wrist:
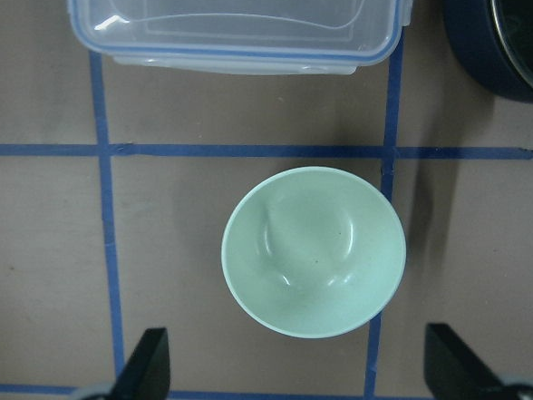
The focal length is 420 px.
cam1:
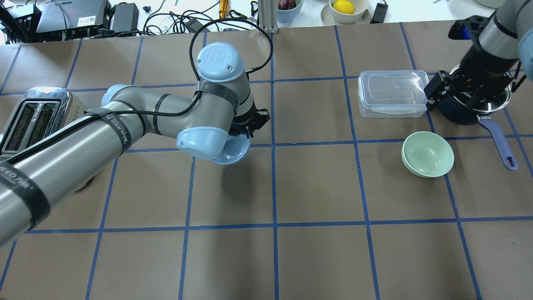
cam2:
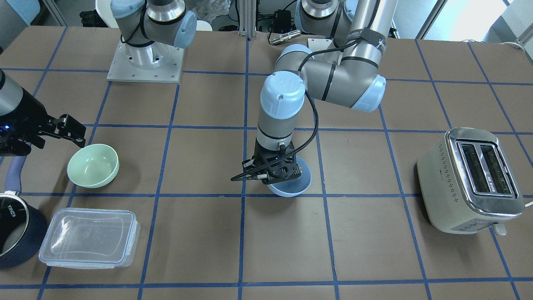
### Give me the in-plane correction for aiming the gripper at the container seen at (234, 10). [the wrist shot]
left by 3.4 cm; up by 17.0 cm

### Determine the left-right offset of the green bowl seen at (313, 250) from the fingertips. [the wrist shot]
right by 3.1 cm

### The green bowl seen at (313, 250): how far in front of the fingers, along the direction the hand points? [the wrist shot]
approximately 20.0 cm

